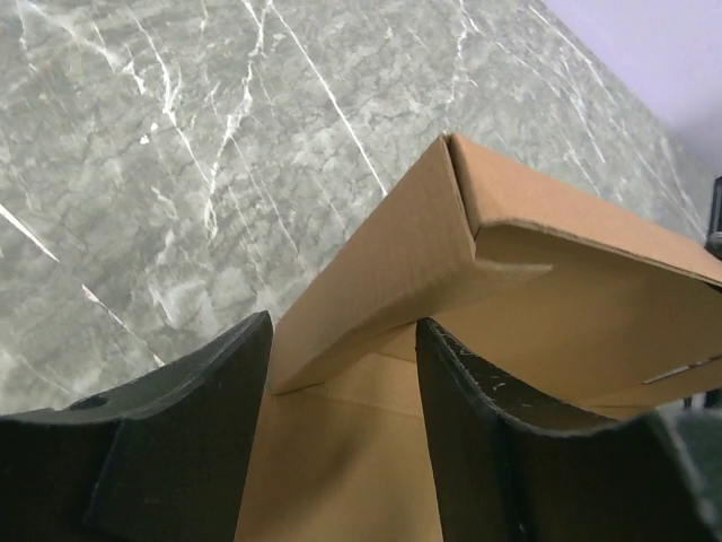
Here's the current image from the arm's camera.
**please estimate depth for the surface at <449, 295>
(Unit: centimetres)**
about 11.3 centimetres

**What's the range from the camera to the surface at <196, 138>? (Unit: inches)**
about 9.2 inches

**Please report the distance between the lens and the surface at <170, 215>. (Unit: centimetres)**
about 20.8 centimetres

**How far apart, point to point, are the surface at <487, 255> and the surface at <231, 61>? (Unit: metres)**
about 0.233 metres

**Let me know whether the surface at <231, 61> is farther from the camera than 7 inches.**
yes

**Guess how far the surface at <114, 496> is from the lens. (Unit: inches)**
about 2.4 inches

